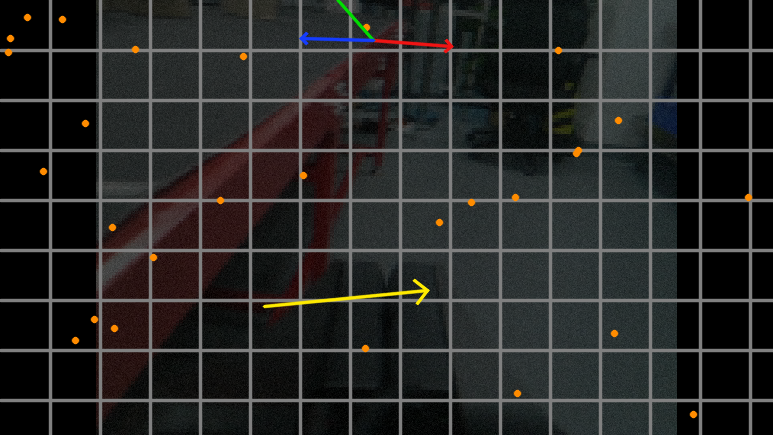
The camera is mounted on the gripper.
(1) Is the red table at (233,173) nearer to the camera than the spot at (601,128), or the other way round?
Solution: the red table at (233,173)
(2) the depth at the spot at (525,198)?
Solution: ~8.0 ft
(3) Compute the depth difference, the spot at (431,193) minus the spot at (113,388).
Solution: ~6.9 ft
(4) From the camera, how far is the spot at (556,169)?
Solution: ~9.6 ft
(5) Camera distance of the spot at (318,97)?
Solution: ~2.7 ft
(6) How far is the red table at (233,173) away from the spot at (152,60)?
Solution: ~2.1 ft
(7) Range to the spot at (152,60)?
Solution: ~3.1 ft
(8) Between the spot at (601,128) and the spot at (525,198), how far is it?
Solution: ~3.7 ft
